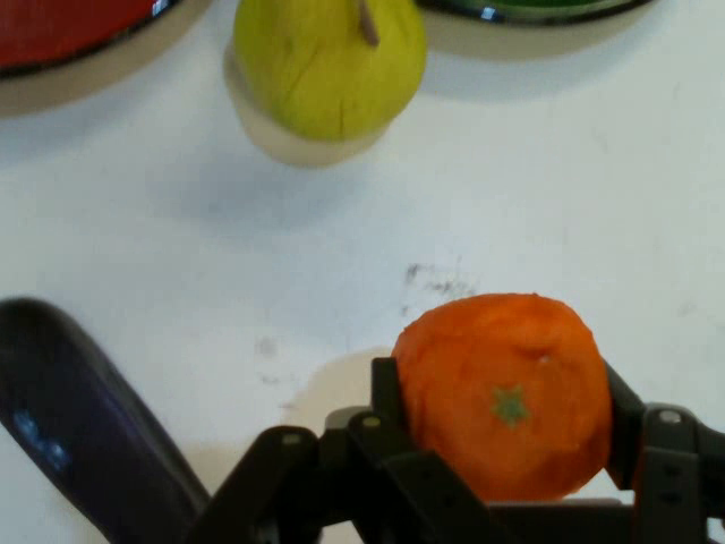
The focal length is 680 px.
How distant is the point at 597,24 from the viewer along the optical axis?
0.334m

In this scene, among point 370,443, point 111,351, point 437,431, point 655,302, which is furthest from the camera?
point 655,302

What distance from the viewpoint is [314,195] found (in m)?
0.307

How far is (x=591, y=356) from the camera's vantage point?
0.517 feet

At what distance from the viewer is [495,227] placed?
313 mm

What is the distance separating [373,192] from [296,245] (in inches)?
1.68

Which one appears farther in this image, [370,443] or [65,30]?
[65,30]

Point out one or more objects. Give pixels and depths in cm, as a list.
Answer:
- tangerine (500, 392): 15.0 cm
- pear (329, 62): 24.7 cm
- eggplant (85, 418): 25.4 cm

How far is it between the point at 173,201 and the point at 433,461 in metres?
0.219

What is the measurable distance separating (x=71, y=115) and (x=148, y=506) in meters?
0.169

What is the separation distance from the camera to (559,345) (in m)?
0.155

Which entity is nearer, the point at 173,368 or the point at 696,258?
the point at 173,368

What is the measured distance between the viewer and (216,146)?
1.003 feet

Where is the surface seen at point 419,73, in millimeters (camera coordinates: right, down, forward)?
(22, -78, 269)

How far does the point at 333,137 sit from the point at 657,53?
17.5 centimetres

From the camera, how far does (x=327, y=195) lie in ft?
1.008

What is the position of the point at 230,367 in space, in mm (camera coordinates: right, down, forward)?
(-56, 41, 290)

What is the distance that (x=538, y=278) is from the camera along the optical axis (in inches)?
12.23
